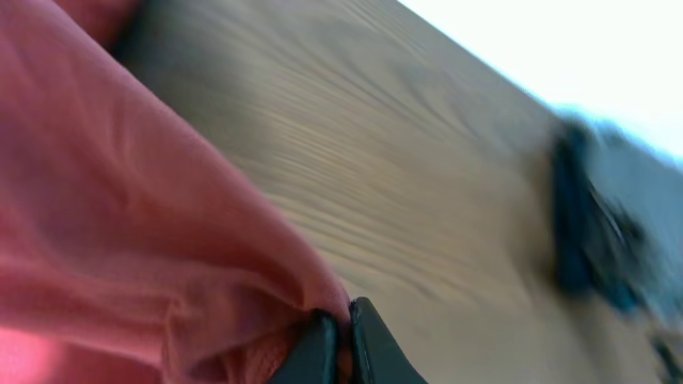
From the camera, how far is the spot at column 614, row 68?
The spot at column 614, row 68 sits about 507 mm away.
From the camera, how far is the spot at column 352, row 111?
The spot at column 352, row 111 sits about 363 mm away.
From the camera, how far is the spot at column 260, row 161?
The spot at column 260, row 161 sits about 296 mm away.
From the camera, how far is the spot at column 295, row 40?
The spot at column 295, row 40 sits about 337 mm away.
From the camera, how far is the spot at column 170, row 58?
The spot at column 170, row 58 sits about 268 mm away.
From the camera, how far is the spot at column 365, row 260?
The spot at column 365, row 260 sits about 341 mm away.
